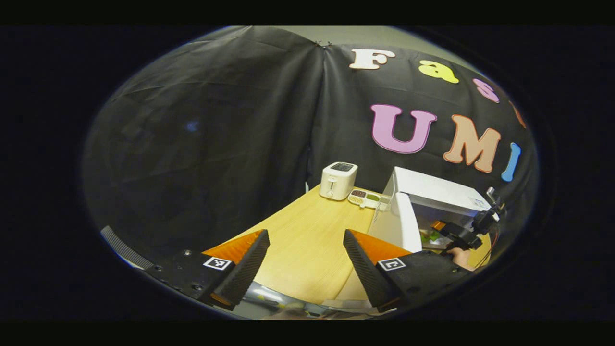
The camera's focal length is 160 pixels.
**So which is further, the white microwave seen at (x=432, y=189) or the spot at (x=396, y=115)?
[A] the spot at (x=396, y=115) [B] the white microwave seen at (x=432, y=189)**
[A] the spot at (x=396, y=115)

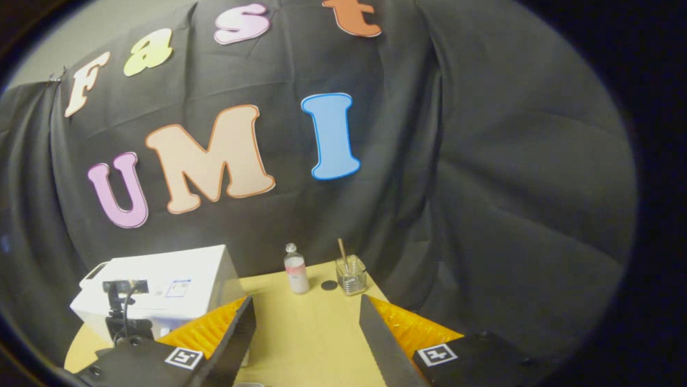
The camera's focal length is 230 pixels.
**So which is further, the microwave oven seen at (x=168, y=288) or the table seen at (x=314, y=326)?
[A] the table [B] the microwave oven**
[A] the table

